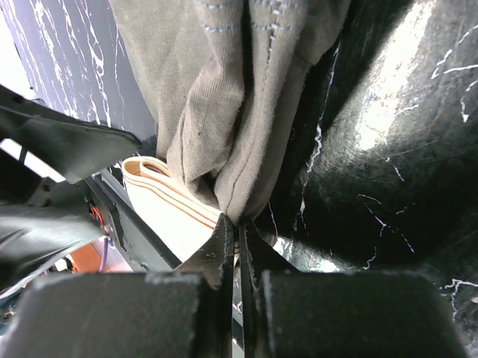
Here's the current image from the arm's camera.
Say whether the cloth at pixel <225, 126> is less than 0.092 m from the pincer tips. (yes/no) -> Yes
